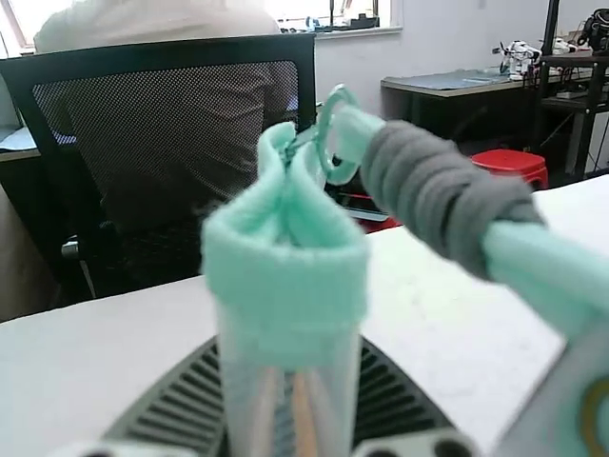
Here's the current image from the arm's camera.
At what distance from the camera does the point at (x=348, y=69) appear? Around 215 cm
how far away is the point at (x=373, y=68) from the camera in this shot Around 218 cm
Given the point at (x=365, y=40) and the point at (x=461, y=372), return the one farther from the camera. The point at (x=365, y=40)
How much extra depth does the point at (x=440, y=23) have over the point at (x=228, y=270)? Around 213 cm
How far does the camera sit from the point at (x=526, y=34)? Around 236 cm
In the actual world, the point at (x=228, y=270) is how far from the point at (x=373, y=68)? Around 229 cm
